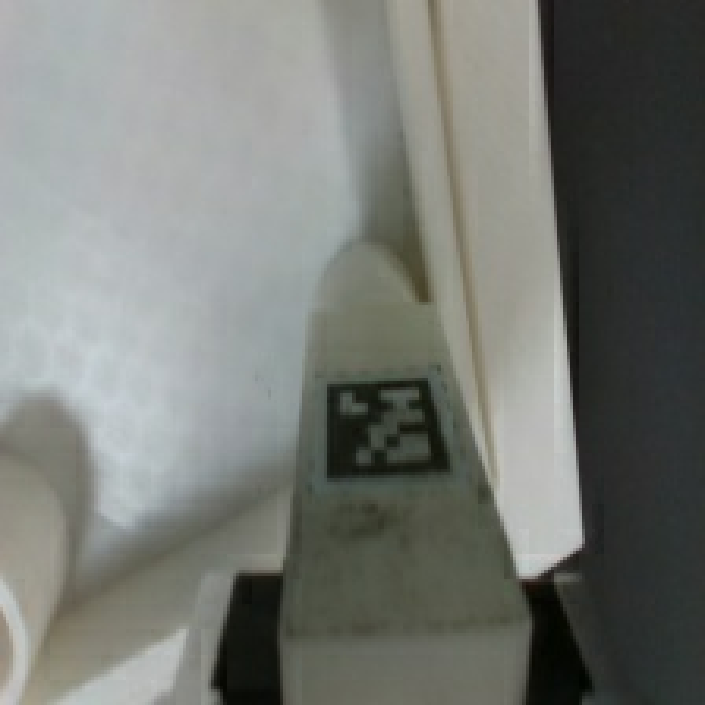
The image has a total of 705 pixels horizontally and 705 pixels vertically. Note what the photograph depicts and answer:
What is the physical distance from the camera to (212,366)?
14.6 centimetres

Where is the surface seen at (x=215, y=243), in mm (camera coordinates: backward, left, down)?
(-139, 40, -16)

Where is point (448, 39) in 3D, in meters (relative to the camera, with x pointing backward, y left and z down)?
(-0.106, -0.019, -0.037)

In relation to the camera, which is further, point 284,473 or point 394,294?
point 284,473

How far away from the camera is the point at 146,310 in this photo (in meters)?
0.14

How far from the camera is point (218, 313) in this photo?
0.14 m

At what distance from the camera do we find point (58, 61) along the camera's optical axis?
0.13m

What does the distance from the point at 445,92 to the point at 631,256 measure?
0.254 ft

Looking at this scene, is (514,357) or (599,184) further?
(599,184)

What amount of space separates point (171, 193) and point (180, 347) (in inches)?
0.99

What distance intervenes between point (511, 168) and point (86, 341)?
11.8 cm

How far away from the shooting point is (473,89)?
0.358ft

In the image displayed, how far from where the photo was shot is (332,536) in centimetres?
6.5

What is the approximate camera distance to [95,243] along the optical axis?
137 millimetres

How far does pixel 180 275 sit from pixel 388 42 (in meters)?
0.07

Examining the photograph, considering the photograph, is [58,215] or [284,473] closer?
[58,215]

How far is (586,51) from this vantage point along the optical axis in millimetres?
137

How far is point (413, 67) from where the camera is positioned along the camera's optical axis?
0.11m

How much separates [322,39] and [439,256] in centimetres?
4.5

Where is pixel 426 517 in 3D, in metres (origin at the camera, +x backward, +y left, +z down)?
(-0.067, -0.009, 0.013)

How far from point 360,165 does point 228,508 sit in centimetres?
7.3
